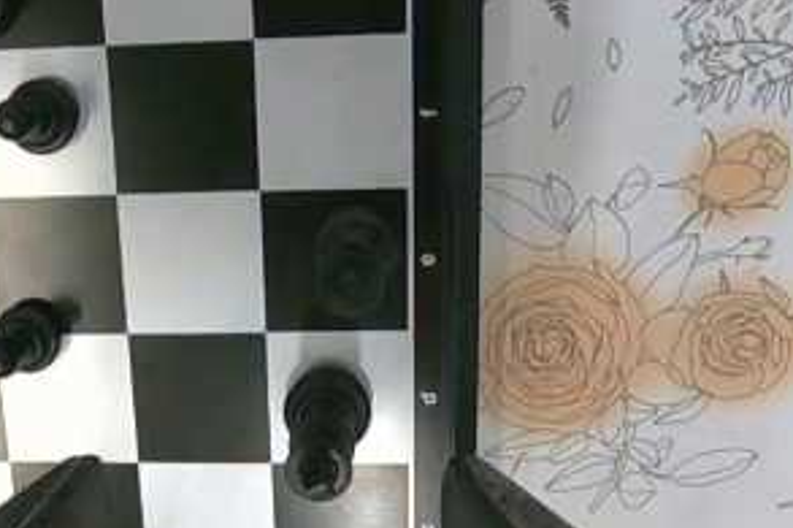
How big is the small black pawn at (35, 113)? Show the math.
True size ≈ 1.5 cm
Edges: (14, 91), (65, 143)
Apparent size = sqrt((65 - 14)^2 + (143 - 91)^2) = 73 px
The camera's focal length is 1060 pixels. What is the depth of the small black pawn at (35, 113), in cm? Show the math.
Distance from the camera = focal length * true size / apparent size = 1060 * 1.5 / 73 = 21.8 cm
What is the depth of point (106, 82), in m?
0.23
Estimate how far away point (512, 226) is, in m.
0.24
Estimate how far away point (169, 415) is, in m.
0.25
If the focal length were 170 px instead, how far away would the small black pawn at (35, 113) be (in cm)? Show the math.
Distance from the camera = focal length * true size / apparent size = 170 * 1.5 / 73 = 3.5 cm
